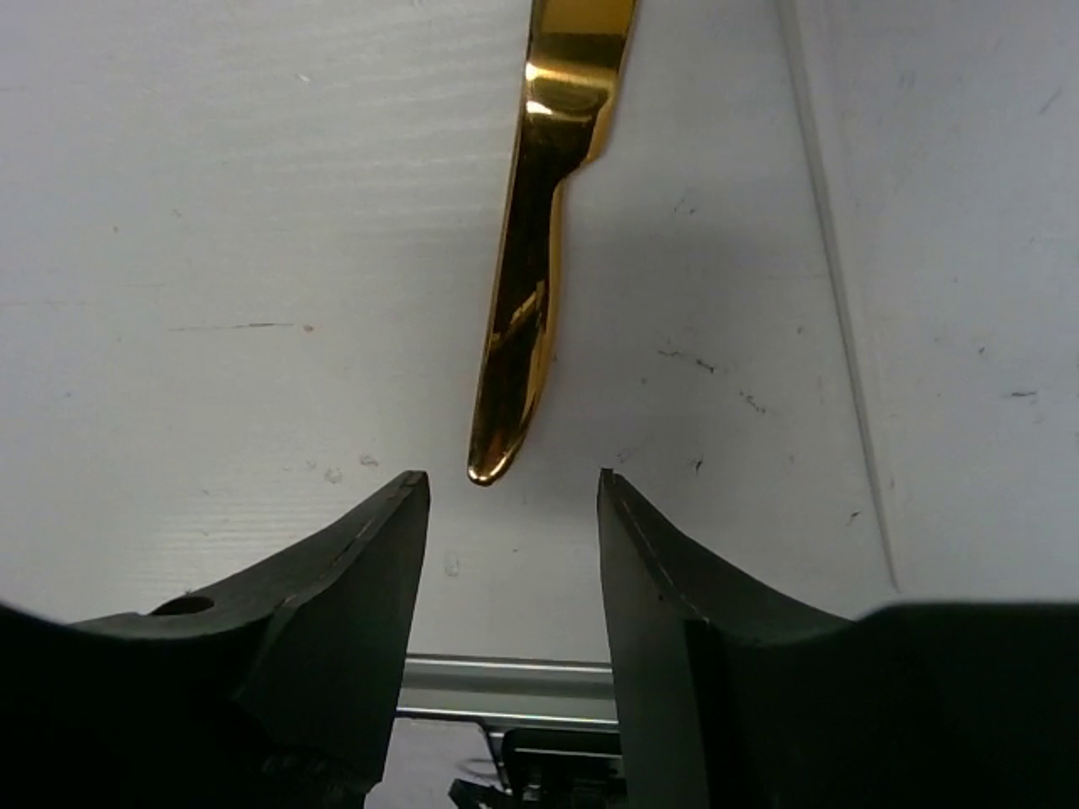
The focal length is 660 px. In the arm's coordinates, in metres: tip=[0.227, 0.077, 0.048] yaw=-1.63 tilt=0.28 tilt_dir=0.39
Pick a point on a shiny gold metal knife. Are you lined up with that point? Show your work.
Shiny gold metal knife: pixel (579, 37)
Spot straight below the gripper: (535, 391)
Offset right in the picture: about 0.009 m
Offset up in the picture: about 0.086 m
Picture right, in the arm's axes = (cos(yaw), sin(yaw)) = (cos(-1.63), sin(-1.63)) = (-0.059, -0.998)
Picture up, in the arm's axes = (-sin(yaw), cos(yaw)) = (0.998, -0.059)
Move = offset right * picture right + offset up * picture up = 0.009 * (-0.059, -0.998) + 0.086 * (0.998, -0.059) = (0.085, -0.014) m
New position = tip + move = (0.227, 0.077) + (0.085, -0.014) = (0.312, 0.063) m
Length of the move = sqrt(0.085^2 + (-0.014)^2) = 0.086 m
Lined up (within 0.02 m)? 0.086 >= 0.02, so no
